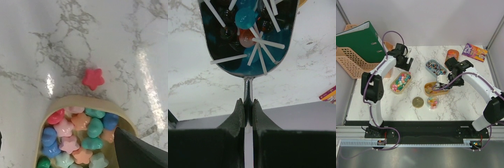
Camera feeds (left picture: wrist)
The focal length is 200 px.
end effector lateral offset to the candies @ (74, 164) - right: 0.02 m
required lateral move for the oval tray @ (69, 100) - right
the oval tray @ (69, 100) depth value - 0.20 m
